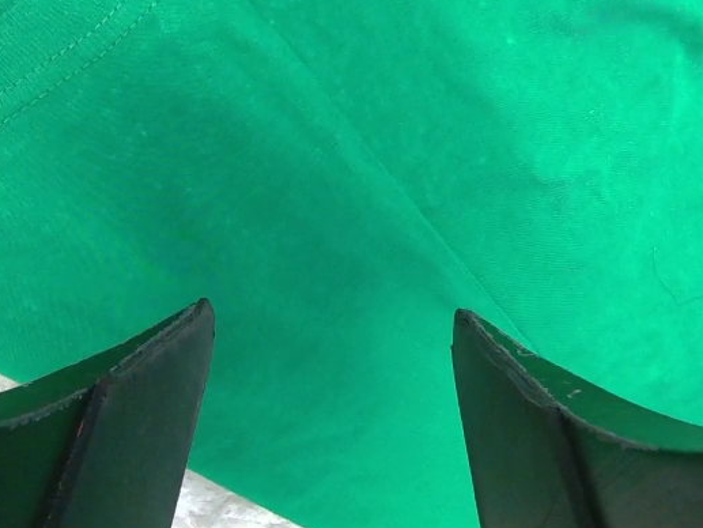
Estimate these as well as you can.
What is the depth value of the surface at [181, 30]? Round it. ~0.16 m
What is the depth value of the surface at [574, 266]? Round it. ~0.26 m
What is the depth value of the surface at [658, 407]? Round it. ~0.35 m
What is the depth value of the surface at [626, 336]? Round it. ~0.30 m
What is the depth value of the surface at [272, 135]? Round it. ~0.18 m
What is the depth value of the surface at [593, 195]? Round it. ~0.25 m
